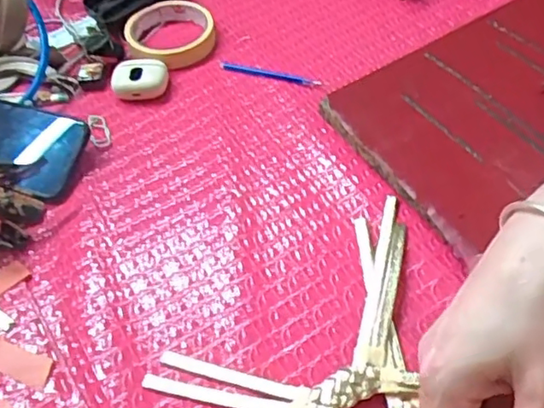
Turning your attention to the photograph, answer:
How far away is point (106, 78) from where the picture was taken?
1.930 feet

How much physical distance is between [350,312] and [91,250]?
0.685 feet

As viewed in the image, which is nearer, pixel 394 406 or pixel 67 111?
pixel 394 406

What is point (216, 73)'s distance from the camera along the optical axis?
593mm

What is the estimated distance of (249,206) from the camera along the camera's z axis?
0.484m

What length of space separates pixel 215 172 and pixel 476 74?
0.814 ft

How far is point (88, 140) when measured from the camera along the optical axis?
21.08 inches

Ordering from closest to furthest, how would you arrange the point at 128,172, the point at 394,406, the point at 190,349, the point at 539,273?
the point at 539,273, the point at 394,406, the point at 190,349, the point at 128,172

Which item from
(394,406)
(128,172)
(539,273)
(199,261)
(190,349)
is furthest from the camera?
(128,172)

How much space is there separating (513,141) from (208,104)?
0.899 feet

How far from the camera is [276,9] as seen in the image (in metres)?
0.645

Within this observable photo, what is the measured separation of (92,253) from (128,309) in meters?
0.061

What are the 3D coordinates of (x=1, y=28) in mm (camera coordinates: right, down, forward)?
(-277, -180, 612)

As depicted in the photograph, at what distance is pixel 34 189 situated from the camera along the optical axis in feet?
1.641

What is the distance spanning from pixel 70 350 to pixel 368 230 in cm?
23.4

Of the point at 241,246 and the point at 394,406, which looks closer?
the point at 394,406

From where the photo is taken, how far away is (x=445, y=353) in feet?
0.766

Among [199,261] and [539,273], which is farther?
[199,261]

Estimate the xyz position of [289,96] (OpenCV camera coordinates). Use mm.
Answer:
(17, -102, 558)

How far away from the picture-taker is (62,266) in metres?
0.466

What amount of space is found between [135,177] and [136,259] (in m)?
0.082

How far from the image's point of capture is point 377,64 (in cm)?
57.9

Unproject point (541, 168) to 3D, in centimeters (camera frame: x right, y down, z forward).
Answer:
(21.2, -2.8, 46.0)
